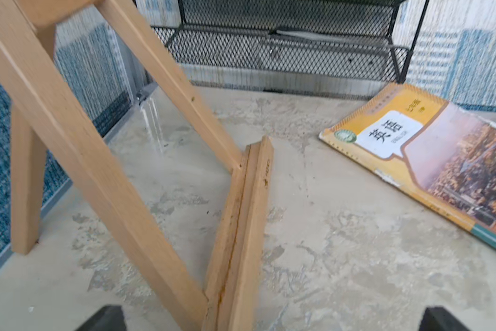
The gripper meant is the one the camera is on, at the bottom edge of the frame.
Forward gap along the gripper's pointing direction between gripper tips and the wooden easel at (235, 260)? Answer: ~9.9 cm
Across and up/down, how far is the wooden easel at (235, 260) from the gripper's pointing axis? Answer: left: 2.8 cm, down: 7.9 cm
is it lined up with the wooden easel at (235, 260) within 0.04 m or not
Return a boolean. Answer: false
